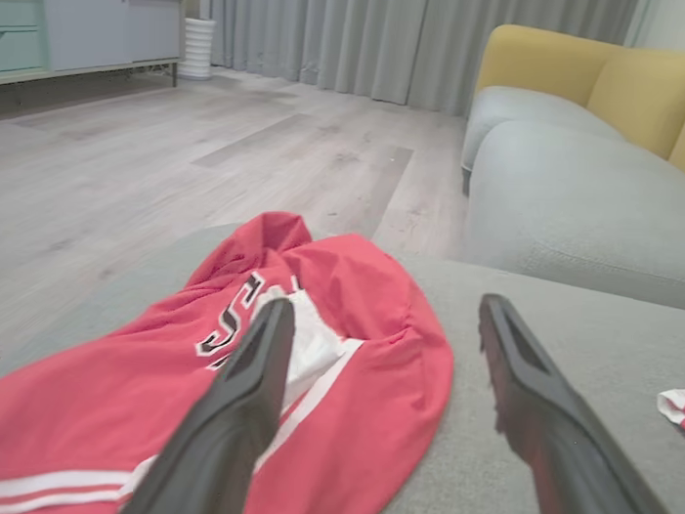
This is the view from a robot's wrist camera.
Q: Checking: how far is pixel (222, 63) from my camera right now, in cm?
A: 393.9 centimeters.
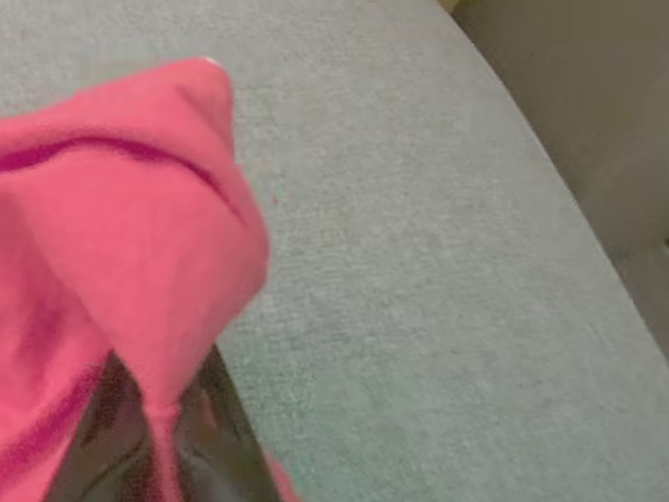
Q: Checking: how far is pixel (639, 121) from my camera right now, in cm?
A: 47.8 centimeters.
